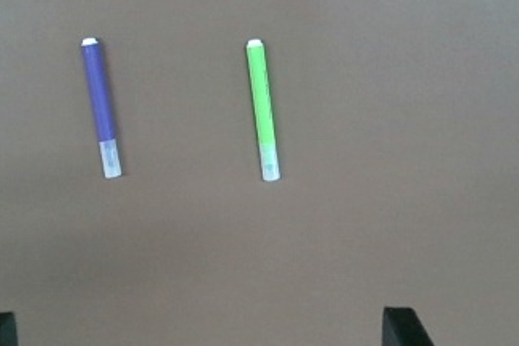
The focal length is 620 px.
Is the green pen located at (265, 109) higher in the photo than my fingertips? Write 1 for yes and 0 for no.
1
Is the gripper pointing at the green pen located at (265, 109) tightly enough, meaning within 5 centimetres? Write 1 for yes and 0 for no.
1
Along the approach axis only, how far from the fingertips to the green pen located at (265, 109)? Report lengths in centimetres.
41.5
